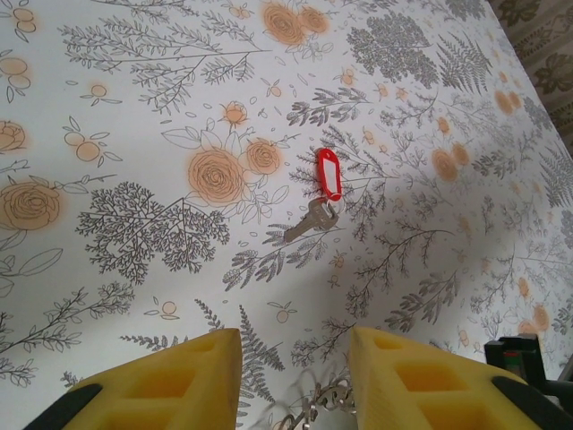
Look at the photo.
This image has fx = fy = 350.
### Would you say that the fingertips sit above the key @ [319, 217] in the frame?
Nope

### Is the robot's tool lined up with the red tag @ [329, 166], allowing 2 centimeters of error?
Nope

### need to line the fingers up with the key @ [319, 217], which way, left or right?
Right

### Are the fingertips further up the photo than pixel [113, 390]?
Yep

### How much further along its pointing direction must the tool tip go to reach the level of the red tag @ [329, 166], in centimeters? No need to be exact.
Around 21 centimeters

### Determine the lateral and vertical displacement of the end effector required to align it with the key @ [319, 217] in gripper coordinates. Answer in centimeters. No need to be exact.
Right by 2 centimeters, then down by 5 centimeters

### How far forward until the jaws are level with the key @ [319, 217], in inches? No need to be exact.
Around 7 inches

